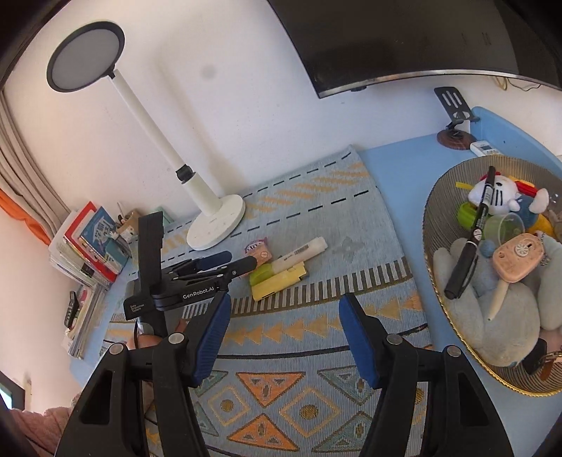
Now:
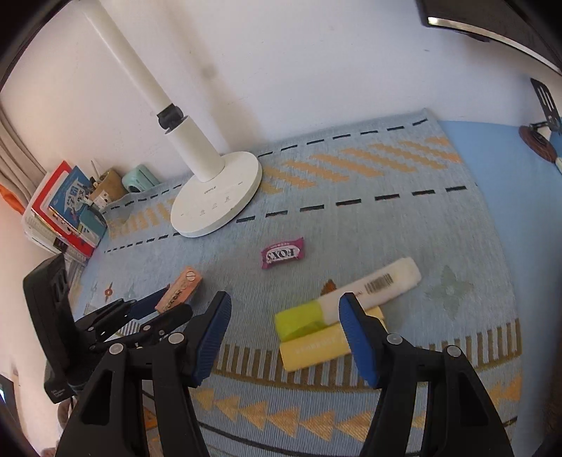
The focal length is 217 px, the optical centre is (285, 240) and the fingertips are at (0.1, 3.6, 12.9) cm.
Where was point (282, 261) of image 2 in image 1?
[254, 249]
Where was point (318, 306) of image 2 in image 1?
[270, 264]
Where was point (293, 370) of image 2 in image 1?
[260, 303]
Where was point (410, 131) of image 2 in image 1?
[339, 164]
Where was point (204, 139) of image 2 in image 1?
[207, 188]
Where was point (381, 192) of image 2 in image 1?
[313, 206]
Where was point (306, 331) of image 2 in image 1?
[265, 278]
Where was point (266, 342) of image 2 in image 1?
[245, 292]
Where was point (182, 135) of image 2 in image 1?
[193, 185]
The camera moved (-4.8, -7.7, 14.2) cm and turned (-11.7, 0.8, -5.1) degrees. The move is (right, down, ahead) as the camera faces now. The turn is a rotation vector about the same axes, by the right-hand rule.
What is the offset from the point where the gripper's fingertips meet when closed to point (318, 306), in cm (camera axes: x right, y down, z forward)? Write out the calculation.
Same point in image 1: (270, 264)
Lens distortion: small
Corrected for the turn = (270, 264) rotated by (11.7, -0.8, 5.1) degrees = (267, 218)
Disparity in y = 218 - 306 = -88 px
Pixels from centre = 218 - 240 = -22 px
Depth = (focal length × move down - pixels from centre × move ahead) / disparity = (217 × (-7.7) - (-22) × 14.2) / (-88) = (-1670.9 - (-312.4)) / (-88) = -1358.5 / (-88) = 15.4 cm
Right of the camera ≈ 2.4 cm
Down from the camera ≈ 4.9 cm
Offset = (right, down, depth) - fingertips = (2.4, 4.9, 15.4) - (0.1, 3.6, 12.9) = (2.3, 1.3, 2.5) cm
Between the fingers? no
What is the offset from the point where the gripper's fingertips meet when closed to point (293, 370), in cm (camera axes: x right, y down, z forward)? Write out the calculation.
Same point in image 1: (260, 303)
Lens distortion: too large to triangulate
Depth by eye ≈ 14.5 cm
Right of the camera ≈ 0.6 cm
Down from the camera ≈ 9.9 cm
Offset = (right, down, depth) - fingertips = (0.6, 9.9, 14.5) - (0.1, 3.6, 12.9) = (0.5, 6.3, 1.6) cm
Between the fingers? no
